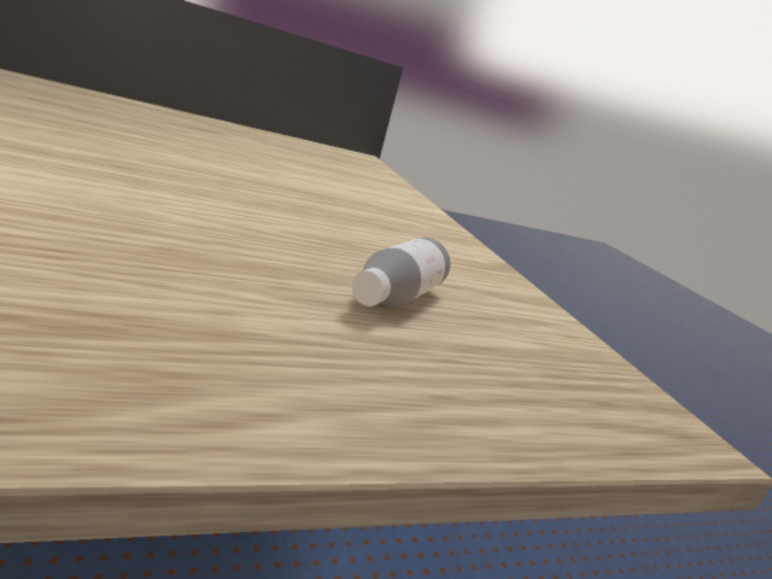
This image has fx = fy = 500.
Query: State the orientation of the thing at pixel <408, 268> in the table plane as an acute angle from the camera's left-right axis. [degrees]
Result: 61 degrees
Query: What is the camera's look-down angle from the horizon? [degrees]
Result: 22 degrees
